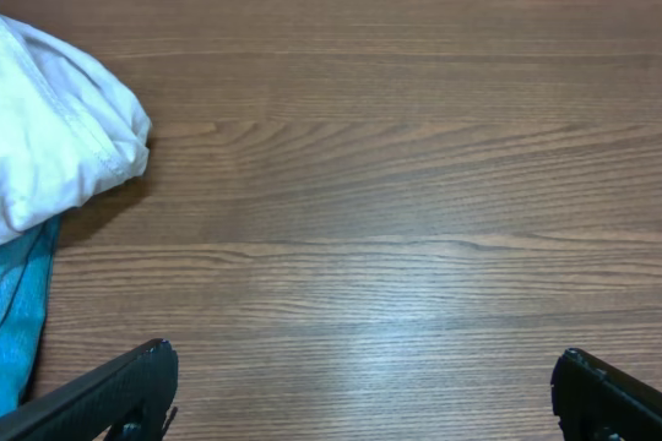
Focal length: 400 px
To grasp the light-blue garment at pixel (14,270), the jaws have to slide left.
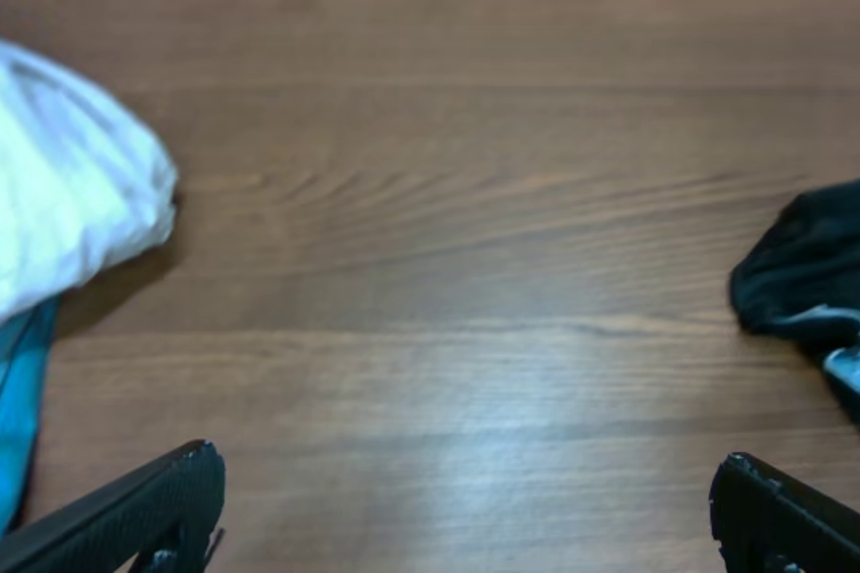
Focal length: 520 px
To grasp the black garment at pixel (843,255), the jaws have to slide right.
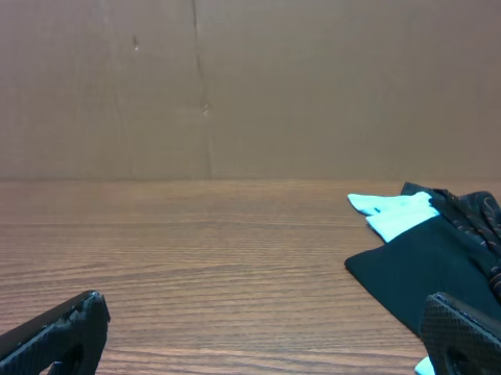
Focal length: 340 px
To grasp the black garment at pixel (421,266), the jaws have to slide right.
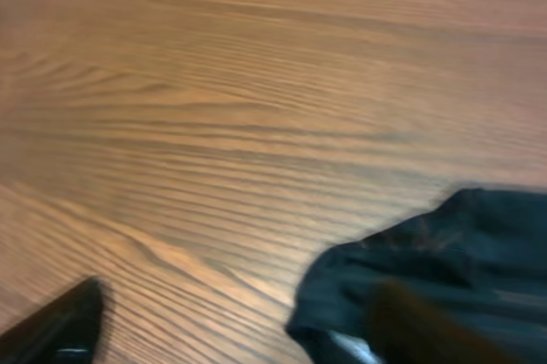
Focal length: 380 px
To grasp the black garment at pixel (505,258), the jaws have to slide right.
